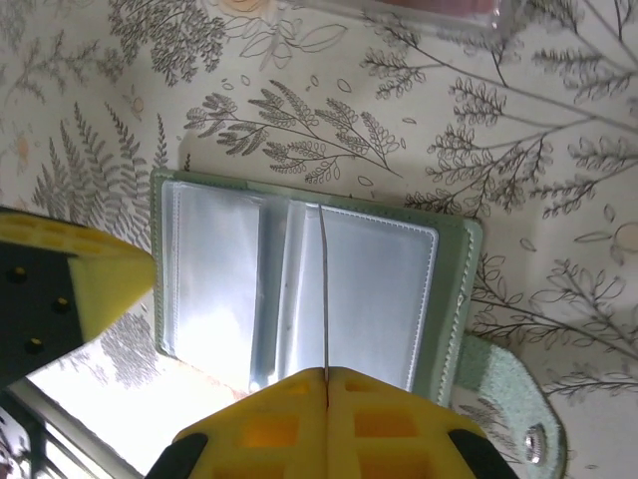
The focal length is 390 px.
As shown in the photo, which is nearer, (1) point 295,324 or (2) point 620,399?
(2) point 620,399

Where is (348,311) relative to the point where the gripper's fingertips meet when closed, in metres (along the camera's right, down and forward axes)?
(0.009, -0.007, 0.061)

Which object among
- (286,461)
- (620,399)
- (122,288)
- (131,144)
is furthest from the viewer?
(131,144)

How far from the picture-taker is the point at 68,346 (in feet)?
0.476

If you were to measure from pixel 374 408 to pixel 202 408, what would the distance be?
18.3 cm

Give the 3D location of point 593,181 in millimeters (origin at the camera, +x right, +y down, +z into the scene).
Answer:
(82, -17, 116)

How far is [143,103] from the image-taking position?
0.661 feet

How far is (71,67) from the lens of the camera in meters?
0.225

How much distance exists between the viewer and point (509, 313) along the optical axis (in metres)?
0.134

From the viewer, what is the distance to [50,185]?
0.257 meters

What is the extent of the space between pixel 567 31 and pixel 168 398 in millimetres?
259

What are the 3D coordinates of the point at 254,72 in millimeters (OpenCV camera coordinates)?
(-29, -71, 166)

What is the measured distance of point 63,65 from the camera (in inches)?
8.98

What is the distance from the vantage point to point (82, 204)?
24.3cm

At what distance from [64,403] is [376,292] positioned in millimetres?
294

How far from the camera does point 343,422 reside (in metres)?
0.066

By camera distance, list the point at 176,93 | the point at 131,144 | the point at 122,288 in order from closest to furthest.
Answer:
the point at 122,288 < the point at 176,93 < the point at 131,144

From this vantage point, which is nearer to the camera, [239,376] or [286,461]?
[286,461]

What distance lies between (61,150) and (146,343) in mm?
133

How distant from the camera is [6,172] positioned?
28.2 centimetres

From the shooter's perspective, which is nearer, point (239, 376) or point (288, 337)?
point (288, 337)

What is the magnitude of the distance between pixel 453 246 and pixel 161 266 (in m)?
0.150

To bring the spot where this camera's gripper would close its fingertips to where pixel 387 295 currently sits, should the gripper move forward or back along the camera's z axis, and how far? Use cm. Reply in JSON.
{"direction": "forward", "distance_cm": 5.2}

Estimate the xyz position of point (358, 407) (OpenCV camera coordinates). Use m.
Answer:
(0.007, 0.031, 0.071)

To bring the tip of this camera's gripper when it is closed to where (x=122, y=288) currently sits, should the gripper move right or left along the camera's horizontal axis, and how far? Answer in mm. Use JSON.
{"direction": "left", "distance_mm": 82}

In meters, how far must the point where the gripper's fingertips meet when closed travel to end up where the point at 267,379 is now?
0.098
